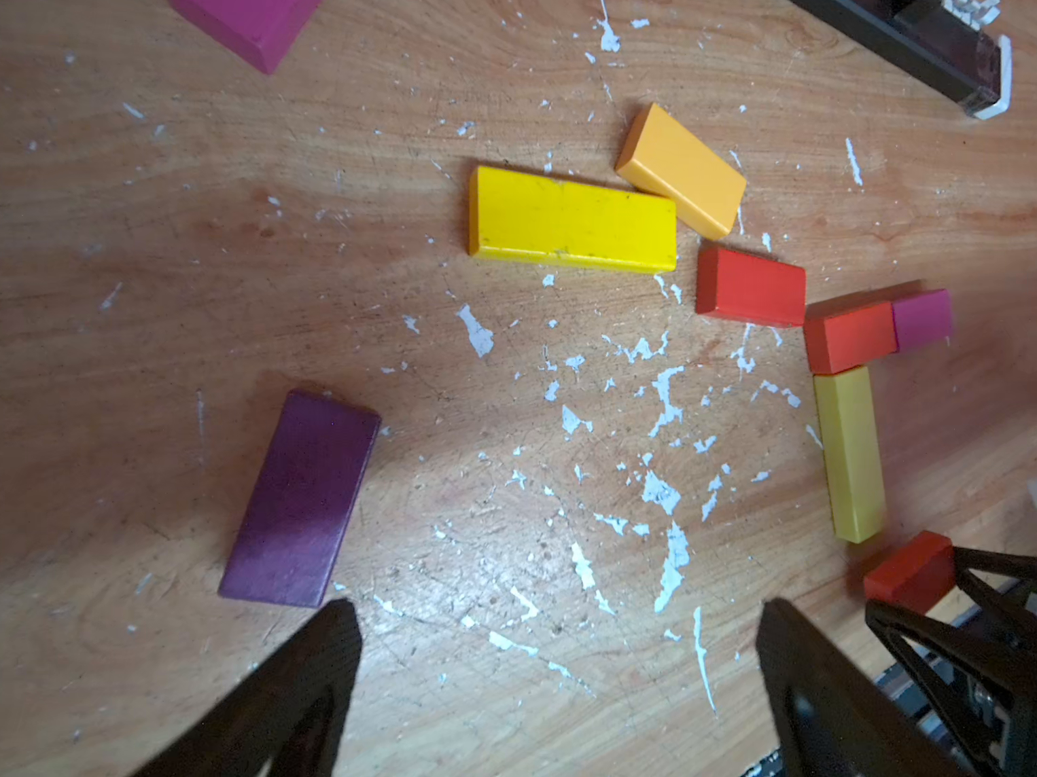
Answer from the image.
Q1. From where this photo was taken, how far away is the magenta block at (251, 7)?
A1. About 0.137 m from the camera.

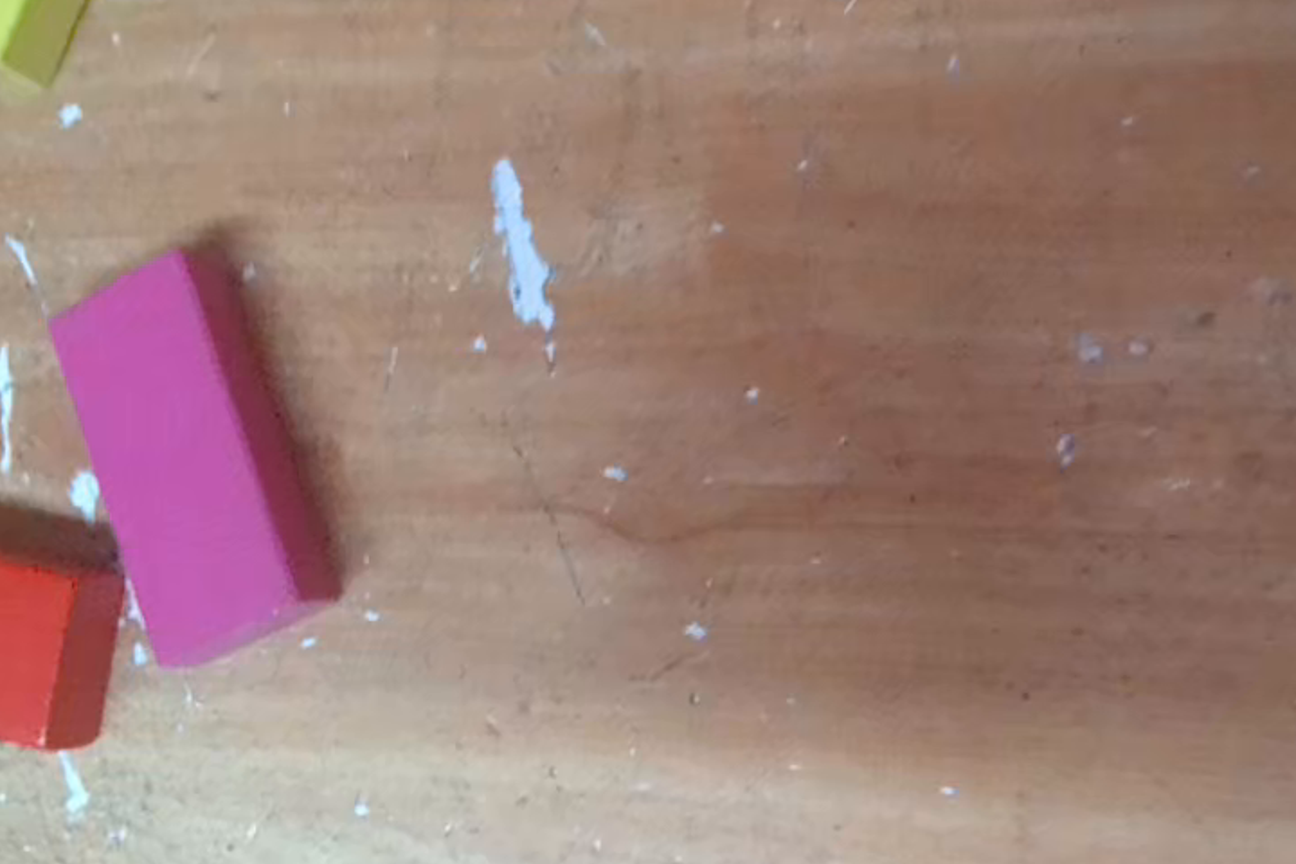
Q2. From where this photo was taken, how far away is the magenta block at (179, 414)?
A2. About 0.201 m from the camera.

